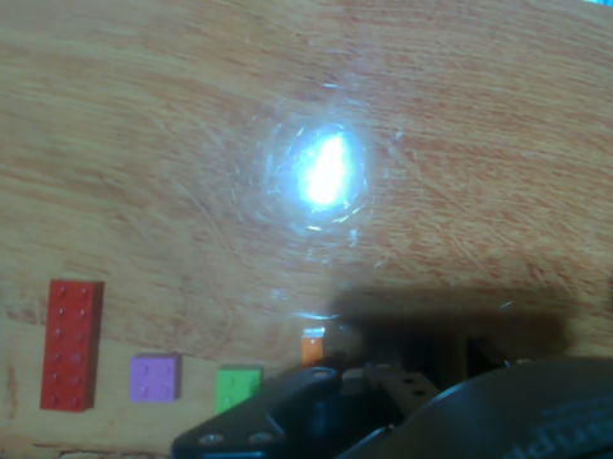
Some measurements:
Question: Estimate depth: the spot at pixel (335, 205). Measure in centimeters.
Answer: 22.2 cm.

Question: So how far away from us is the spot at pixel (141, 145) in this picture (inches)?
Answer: 8.9 in.

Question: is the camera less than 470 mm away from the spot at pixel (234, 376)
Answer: Yes.

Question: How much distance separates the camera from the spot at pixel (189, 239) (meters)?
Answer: 0.225 m.

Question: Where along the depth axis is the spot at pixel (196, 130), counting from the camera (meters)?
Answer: 0.225 m.

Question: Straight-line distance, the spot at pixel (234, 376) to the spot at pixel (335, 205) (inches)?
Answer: 2.9 in.

